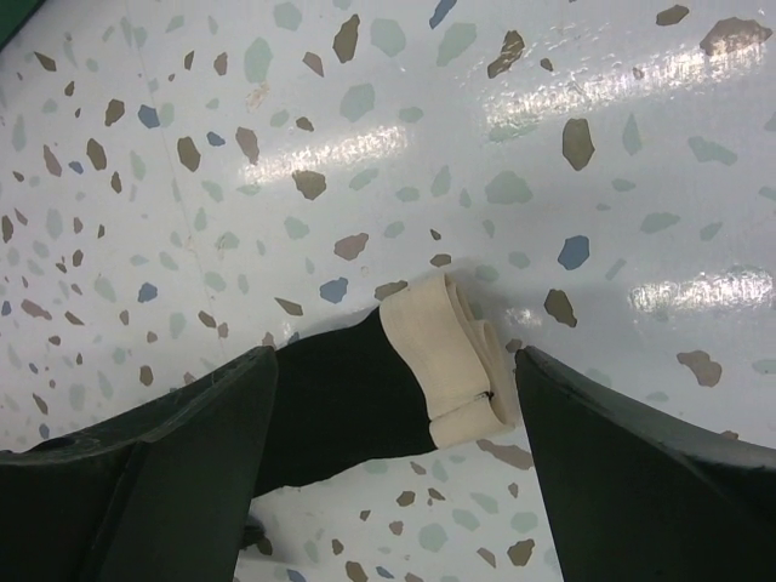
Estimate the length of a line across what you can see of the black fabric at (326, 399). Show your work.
True size ≈ 7.8 cm
Edges: (310, 338), (345, 468)
Size in the image = sqrt((345 - 310)^2 + (468 - 338)^2) = 135 px
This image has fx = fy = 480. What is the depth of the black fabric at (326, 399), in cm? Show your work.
Distance from the camera = focal length * true size / size in the image = 480 * 7.8 / 135 = 27.7 cm
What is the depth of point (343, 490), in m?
0.289
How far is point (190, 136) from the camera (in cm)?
26.1
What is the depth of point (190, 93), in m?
0.254
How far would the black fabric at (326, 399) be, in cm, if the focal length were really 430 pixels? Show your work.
Distance from the camera = focal length * true size / size in the image = 430 * 7.8 / 135 = 24.8 cm
